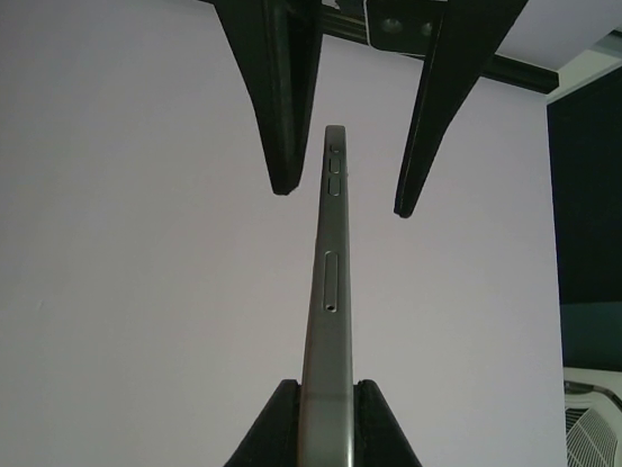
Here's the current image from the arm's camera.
Q1. camera to the phone at (334,304) distance pls
(in cm)
A1. about 10.0cm

Q2. How far away does the spot at (230,437) sit from the point where this was shot in cm?
A2. about 53.2cm

Q3. Find the depth of the spot at (196,425). (in cm)
A3. about 52.5cm

Q4. Depth estimate for the spot at (74,29), please. (in cm)
A4. about 59.7cm

